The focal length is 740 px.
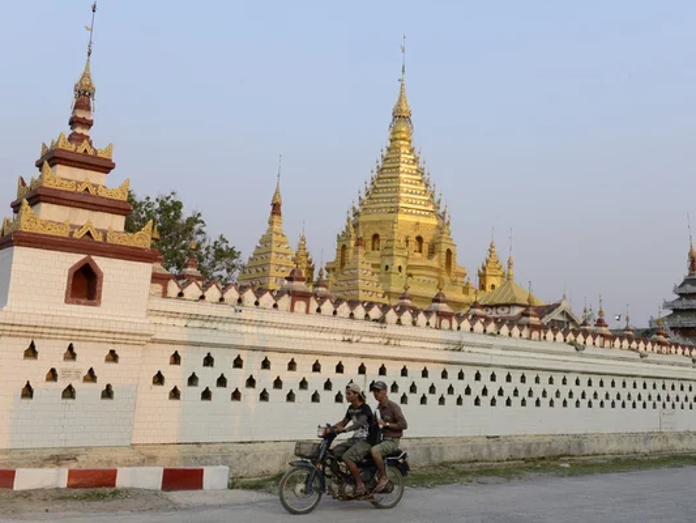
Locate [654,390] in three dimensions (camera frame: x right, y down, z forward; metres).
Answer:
(10.17, 4.26, 24.22)

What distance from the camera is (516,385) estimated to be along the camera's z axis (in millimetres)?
19717

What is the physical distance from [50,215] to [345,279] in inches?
728

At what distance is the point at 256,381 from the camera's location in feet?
49.5

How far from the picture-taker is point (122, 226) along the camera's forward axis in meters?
13.9

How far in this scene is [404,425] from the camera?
11304 mm

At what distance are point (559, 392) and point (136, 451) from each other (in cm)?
1250

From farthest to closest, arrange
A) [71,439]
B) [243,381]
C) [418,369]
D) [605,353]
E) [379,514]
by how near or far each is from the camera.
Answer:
[605,353] → [418,369] → [243,381] → [71,439] → [379,514]

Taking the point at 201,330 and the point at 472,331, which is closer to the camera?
the point at 201,330

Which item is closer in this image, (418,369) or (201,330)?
(201,330)

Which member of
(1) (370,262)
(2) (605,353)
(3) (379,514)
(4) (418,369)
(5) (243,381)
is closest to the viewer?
(3) (379,514)

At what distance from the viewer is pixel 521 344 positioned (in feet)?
66.1

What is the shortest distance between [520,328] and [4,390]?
43.6ft

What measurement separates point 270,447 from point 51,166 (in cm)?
682

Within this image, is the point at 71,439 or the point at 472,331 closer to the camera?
the point at 71,439

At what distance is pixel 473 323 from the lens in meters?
19.2

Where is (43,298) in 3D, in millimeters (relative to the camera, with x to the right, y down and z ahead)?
(-5153, 631, 12610)

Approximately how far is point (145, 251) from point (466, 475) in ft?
26.3

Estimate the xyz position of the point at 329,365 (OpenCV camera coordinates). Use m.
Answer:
(-0.40, 2.27, 16.15)

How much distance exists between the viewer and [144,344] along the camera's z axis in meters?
13.5

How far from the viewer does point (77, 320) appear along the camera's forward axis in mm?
12692

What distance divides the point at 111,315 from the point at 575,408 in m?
13.9

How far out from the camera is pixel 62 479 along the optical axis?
11.1 meters
